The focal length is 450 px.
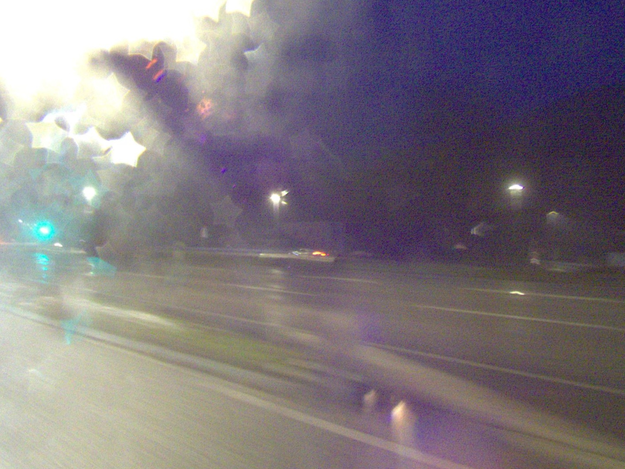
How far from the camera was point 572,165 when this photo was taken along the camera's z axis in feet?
64.8

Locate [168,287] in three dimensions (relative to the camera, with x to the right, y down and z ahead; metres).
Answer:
(-4.13, 1.49, 12.43)

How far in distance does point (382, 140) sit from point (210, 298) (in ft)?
47.9

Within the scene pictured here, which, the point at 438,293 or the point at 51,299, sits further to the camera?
the point at 438,293

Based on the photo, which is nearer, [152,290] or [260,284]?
[152,290]

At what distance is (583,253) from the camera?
51.7m

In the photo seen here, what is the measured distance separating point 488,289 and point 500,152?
964 cm

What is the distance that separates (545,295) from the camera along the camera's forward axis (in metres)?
11.0

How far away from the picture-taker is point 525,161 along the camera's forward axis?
19185mm

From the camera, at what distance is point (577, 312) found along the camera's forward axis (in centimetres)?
863

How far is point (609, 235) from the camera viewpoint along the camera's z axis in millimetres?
73266

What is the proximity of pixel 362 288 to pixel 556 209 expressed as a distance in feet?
44.3

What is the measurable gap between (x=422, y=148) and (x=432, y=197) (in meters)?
3.14

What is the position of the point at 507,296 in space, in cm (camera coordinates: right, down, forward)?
(447, 139, 1091)

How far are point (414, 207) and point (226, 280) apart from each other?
13.4 m

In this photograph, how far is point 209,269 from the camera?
19.5 m

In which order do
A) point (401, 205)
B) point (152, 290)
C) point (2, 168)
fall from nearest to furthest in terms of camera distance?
point (2, 168)
point (152, 290)
point (401, 205)

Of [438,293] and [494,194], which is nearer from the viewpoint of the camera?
[438,293]

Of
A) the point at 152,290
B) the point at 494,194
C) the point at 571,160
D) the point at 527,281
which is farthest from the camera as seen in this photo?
the point at 494,194

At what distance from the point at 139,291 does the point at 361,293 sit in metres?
5.84

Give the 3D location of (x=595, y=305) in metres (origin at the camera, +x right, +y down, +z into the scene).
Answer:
(5.54, 1.36, 9.47)

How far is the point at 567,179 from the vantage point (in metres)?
19.7

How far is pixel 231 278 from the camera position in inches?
590
